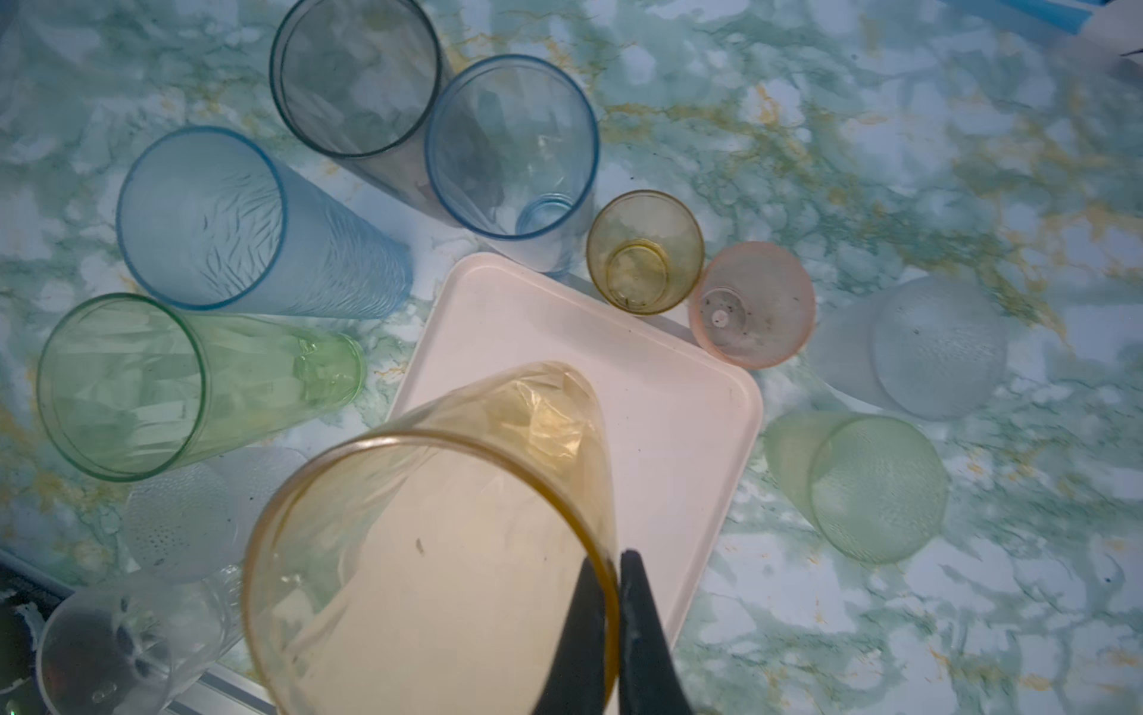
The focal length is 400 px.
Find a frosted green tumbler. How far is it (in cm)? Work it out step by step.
Location: (859, 470)
Edges: (808, 519), (913, 427)
Size in the image = √((913 − 808)² + (519 − 427)²) = 140 px
Physical size ≈ 7.6 cm
Distance from the camera = focal length × physical size / size in the image = 400 × 7.6 / 140 = 21.7 cm
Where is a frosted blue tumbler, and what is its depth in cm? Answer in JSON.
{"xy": [236, 239], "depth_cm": 24.7}
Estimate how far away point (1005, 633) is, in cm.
31.4
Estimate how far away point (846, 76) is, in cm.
32.8
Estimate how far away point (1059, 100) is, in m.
0.33
